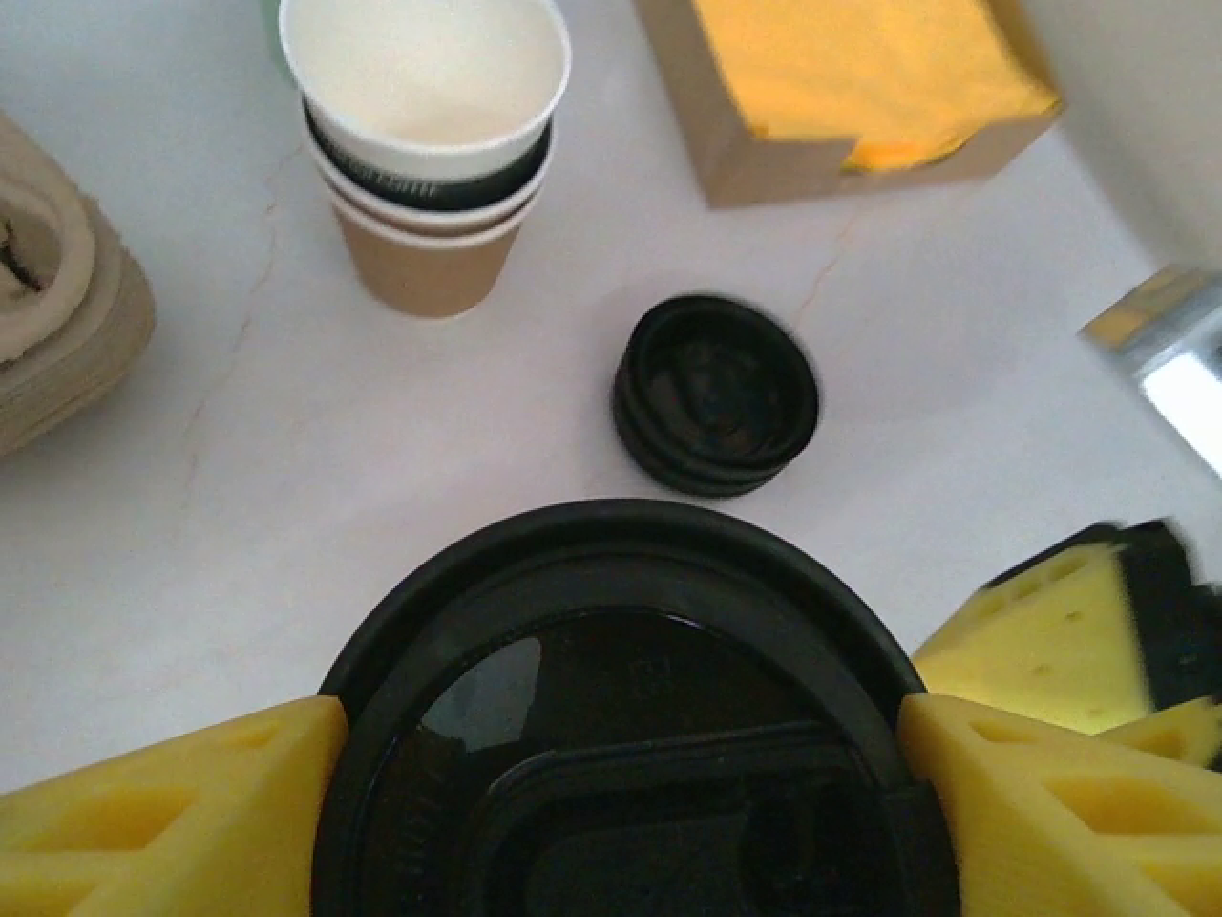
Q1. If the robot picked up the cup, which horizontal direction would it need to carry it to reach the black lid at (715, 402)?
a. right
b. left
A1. a.

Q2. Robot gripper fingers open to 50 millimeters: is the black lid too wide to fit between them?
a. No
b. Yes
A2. b.

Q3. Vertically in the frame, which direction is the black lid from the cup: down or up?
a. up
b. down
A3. b.

